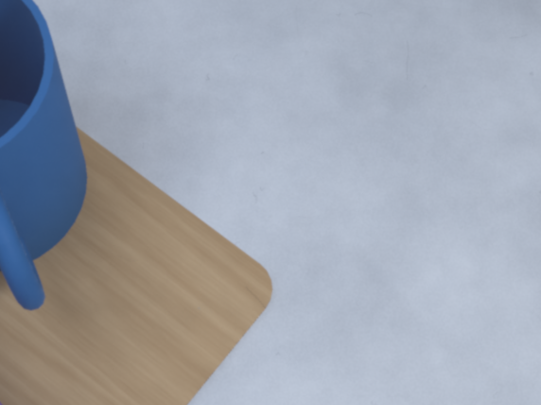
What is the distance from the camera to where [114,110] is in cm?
48.1

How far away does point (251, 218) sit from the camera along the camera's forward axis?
0.465 metres

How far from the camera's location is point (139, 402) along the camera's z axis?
1.415ft

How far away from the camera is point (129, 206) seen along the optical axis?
46.3 centimetres

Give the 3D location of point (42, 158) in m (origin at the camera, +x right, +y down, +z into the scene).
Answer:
(-0.082, -0.016, 0.388)

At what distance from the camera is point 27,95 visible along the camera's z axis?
0.465 m

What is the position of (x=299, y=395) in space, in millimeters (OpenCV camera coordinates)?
(12, 77, 437)

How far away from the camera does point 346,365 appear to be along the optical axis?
442mm

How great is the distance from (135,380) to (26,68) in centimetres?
13.4

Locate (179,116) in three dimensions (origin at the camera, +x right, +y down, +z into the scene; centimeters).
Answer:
(-4.1, -3.8, 48.2)

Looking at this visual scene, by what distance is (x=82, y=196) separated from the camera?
0.459 meters

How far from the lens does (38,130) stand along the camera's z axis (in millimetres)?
373

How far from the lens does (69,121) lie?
41.1 centimetres
